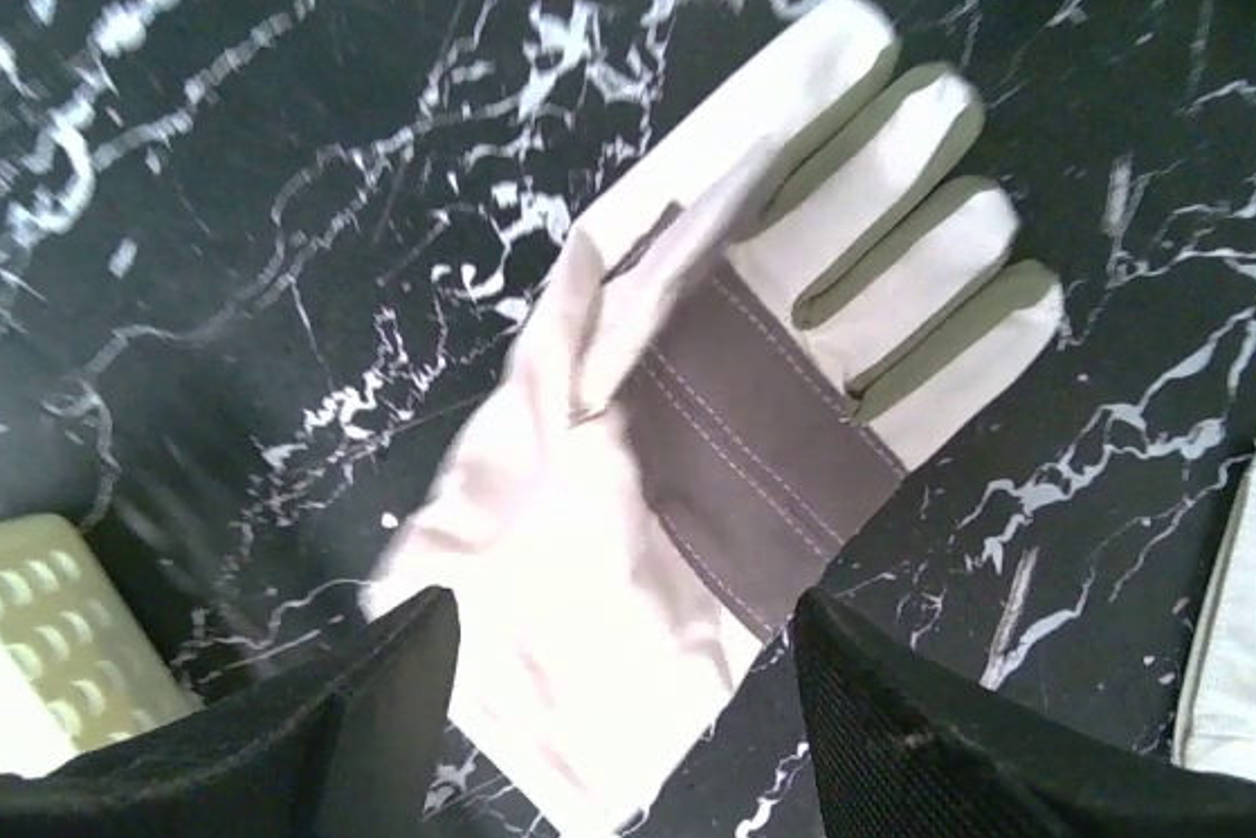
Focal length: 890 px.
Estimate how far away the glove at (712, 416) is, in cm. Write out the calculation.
Physical size ≈ 12.4 cm
Edge pixels: (553, 279), (849, 534)
Size in the image = √((849 - 553)² + (534 - 279)²) = 391 px
Depth = focal length × physical size / size in the image = 890 × 12.4 / 391 = 28.2 cm
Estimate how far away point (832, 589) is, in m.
0.300
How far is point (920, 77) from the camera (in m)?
0.273
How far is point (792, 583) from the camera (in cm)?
28.5
